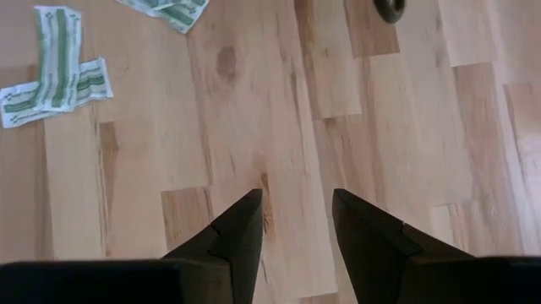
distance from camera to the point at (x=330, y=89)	238 millimeters
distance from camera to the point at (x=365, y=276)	77 millimeters
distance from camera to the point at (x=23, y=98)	224 millimeters
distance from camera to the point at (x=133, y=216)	223 millimeters
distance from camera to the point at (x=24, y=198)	220 millimeters
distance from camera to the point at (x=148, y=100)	231 millimeters
